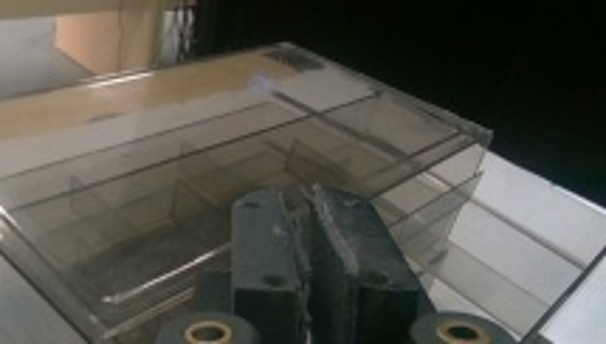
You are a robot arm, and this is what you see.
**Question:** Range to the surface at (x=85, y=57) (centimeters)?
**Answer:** I'd estimate 211.2 centimeters.

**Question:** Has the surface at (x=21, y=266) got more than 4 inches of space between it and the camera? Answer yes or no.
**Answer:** Yes

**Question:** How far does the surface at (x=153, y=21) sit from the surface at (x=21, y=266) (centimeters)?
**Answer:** Roughly 180.3 centimeters in a straight line.

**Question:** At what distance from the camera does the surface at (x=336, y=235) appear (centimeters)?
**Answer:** Depth: 9.3 centimeters.

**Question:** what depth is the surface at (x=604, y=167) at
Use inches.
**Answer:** About 41.5 inches.

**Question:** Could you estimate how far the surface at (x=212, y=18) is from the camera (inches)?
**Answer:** The surface at (x=212, y=18) sits about 61.9 inches away.

